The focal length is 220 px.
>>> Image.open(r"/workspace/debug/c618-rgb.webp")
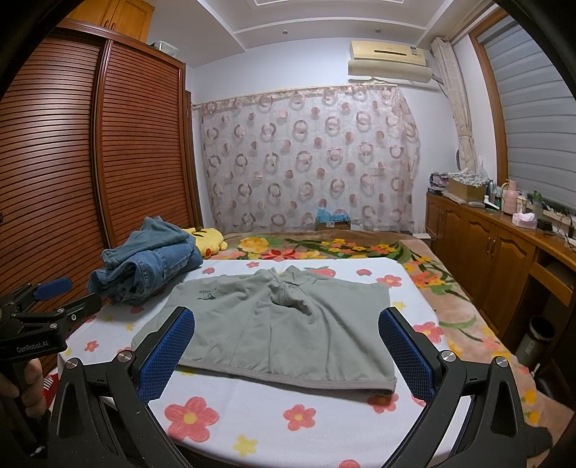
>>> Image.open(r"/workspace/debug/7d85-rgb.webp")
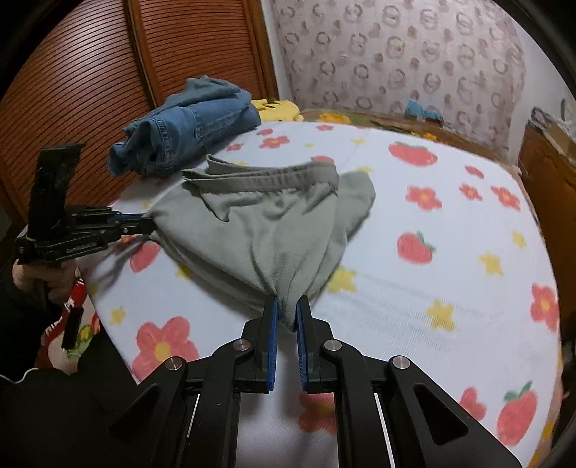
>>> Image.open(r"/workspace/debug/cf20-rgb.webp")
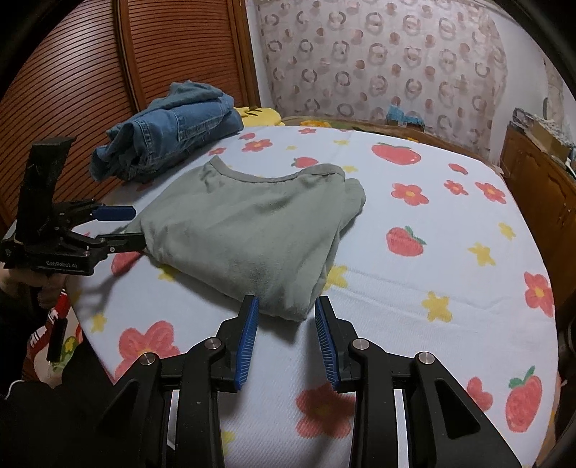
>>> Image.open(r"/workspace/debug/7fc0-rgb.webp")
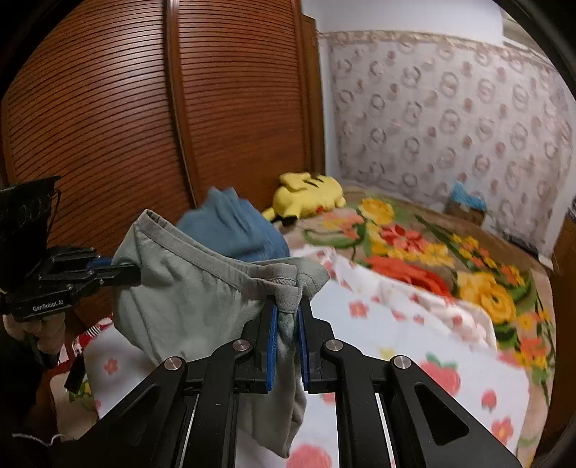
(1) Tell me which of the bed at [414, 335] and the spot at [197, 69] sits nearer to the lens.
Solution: the bed at [414, 335]
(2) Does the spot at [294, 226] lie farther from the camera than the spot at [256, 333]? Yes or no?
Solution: yes
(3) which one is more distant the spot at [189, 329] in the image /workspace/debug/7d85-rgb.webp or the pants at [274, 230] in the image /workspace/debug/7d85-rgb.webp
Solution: the pants at [274, 230] in the image /workspace/debug/7d85-rgb.webp
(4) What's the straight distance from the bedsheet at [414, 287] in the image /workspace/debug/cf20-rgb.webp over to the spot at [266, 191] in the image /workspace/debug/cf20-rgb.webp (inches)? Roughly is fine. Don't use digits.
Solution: five inches
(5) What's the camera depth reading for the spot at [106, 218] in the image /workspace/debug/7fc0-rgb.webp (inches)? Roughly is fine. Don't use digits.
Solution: twenty-two inches
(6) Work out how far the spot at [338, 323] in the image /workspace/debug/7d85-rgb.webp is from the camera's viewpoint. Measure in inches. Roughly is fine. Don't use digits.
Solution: five inches
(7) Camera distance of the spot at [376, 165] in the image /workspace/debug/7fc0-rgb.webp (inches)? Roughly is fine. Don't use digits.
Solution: sixty-six inches
